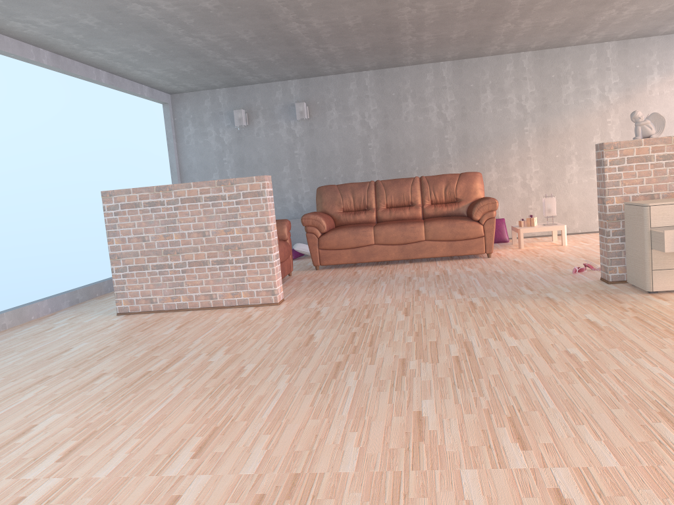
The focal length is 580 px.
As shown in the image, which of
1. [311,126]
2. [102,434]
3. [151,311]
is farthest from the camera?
[311,126]

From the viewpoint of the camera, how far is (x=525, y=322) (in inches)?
138

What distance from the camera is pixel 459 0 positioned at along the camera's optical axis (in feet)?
17.1

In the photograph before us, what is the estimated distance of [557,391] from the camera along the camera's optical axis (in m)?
2.36

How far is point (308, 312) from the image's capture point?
4.39 metres

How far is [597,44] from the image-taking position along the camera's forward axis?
7575 millimetres

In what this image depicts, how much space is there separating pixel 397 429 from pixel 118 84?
6.18 metres

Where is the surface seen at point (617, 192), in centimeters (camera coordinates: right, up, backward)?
(207, 44, -431)

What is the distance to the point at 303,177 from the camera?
8301 millimetres

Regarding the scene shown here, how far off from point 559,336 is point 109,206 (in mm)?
3635

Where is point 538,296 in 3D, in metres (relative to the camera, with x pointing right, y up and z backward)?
(1.45, -0.31, -4.20)

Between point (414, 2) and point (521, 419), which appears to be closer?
point (521, 419)

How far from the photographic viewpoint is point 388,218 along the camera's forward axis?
23.1 ft

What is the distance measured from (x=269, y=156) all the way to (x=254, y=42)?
246 centimetres

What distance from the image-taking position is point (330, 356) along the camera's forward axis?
10.3 feet

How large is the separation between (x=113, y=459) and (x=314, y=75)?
22.0 ft

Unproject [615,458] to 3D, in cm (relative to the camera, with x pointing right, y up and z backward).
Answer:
(85, -63, -178)

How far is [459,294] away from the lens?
4.53m

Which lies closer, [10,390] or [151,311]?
[10,390]

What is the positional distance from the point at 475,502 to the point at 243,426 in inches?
40.2

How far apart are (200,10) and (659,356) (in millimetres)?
4207

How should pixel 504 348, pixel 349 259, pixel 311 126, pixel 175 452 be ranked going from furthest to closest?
pixel 311 126, pixel 349 259, pixel 504 348, pixel 175 452
